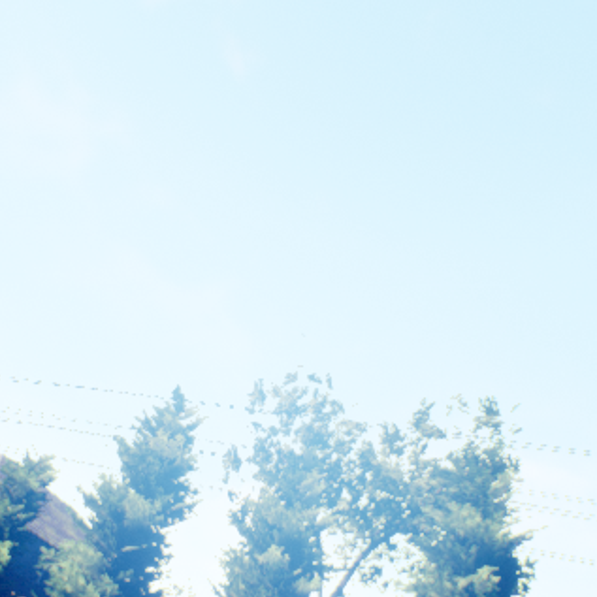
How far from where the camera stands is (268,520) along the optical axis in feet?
58.4

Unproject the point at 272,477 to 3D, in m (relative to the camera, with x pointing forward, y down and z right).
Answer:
(19.17, 6.05, -0.94)

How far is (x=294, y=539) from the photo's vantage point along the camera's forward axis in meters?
17.4

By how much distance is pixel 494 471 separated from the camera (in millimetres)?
18143

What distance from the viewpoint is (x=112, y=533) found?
19076 mm

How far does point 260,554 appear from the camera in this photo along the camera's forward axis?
17772 mm

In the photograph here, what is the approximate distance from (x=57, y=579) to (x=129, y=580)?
2295 millimetres

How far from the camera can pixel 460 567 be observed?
1608 centimetres

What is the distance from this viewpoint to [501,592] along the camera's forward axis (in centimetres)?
1565

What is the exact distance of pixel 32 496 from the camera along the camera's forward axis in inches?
834

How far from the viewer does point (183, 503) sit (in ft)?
63.7

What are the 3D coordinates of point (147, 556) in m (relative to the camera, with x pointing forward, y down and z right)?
(18.90, 8.85, -5.13)

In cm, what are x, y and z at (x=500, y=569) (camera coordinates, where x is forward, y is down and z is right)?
(1587, 738, 529)

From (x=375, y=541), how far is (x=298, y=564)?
2170 cm
